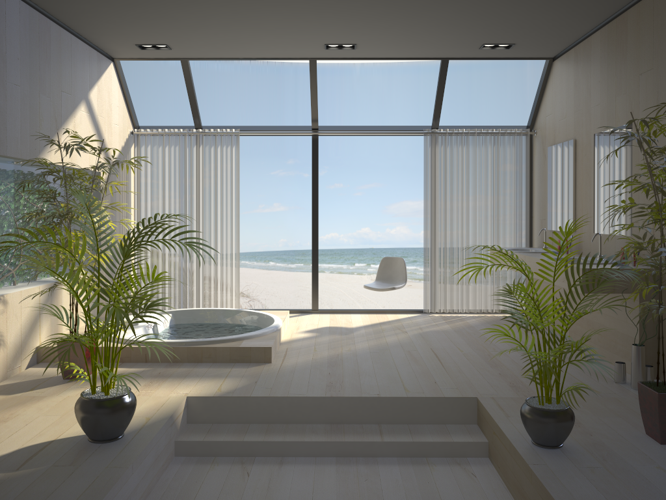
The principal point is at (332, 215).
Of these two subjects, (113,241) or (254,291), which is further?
(254,291)

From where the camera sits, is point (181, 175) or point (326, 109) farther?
point (326, 109)

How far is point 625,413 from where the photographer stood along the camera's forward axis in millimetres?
3342

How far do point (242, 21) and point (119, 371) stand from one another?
2931 mm

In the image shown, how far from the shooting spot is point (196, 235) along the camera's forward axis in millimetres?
6561

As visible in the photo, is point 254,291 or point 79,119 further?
point 254,291

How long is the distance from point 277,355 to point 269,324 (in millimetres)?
880

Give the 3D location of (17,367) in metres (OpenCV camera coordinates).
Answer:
(-2.29, 1.11, 4.19)

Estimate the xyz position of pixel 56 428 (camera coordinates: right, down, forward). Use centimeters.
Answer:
(-149, 115, 310)

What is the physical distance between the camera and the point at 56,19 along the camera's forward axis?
15.6 feet

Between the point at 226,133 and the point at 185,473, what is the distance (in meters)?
4.10

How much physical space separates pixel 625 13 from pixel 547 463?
3.50 metres

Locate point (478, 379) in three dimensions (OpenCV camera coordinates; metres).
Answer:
(1.01, 1.14, 4.00)

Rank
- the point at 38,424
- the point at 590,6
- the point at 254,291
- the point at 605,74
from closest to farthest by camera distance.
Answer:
the point at 38,424, the point at 590,6, the point at 605,74, the point at 254,291

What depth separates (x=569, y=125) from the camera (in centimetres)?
554

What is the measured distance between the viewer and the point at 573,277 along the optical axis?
289 cm

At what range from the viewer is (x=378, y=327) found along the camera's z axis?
5.84 meters

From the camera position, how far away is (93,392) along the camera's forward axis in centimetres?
294

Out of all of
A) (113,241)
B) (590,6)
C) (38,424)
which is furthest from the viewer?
(590,6)

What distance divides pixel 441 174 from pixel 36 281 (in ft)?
13.8

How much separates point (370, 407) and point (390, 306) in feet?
43.8

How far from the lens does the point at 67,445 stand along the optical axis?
2.87m

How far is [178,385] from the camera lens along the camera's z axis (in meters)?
3.88
